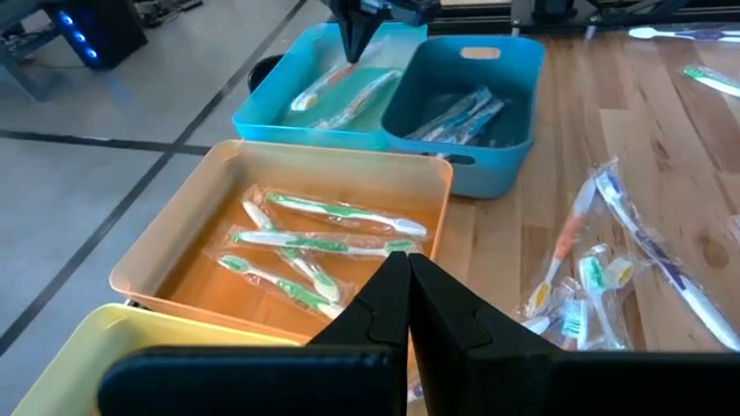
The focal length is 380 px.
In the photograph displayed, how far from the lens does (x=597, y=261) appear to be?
293mm

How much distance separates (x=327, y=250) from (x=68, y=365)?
0.212 m

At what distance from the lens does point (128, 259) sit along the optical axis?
1.044ft

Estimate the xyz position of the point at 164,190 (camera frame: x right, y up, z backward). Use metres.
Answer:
(-1.014, 0.103, -1.818)

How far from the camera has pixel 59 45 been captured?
10.871 feet

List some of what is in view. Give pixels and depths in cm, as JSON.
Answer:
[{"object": "toothbrush", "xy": [331, 80], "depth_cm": 56.8}, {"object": "orange bin", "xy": [186, 220], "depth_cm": 37.5}]

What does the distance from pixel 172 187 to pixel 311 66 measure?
1528mm

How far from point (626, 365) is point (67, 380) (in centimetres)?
35.3

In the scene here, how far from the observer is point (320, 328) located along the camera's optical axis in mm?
313

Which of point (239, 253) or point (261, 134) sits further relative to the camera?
point (261, 134)

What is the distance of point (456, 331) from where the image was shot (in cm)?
6.3

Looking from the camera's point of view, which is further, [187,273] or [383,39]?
[383,39]

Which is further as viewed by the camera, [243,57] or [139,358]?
[243,57]

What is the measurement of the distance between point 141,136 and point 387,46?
84.16 inches

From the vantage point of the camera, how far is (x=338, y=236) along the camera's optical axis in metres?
0.367

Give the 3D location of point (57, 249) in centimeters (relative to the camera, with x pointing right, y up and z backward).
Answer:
(-141.2, -17.0, -165.8)

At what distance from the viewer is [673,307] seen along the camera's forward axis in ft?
0.930

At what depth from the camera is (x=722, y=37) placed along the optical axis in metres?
0.497
